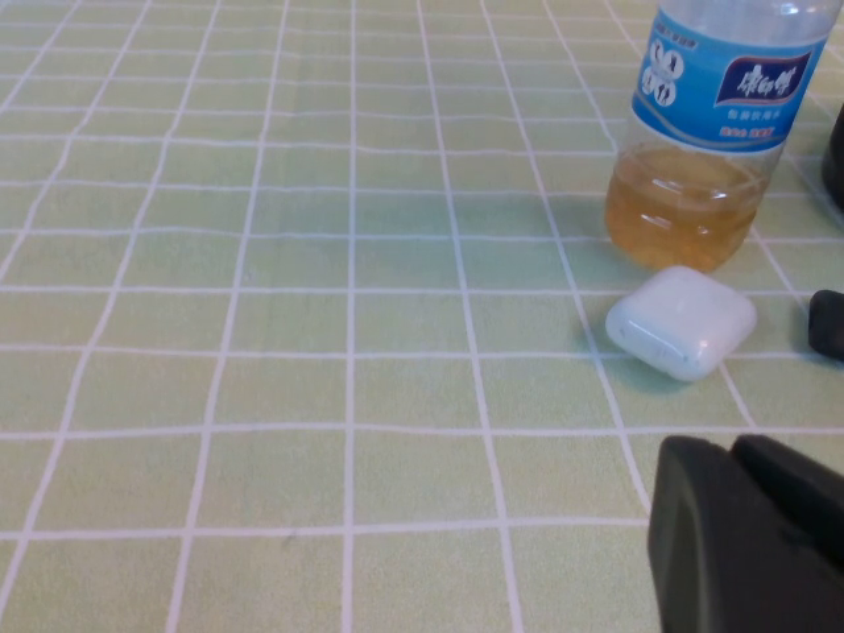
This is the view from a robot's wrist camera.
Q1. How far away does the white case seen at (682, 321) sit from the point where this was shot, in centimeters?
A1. 29.3

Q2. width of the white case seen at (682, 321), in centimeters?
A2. 4.1

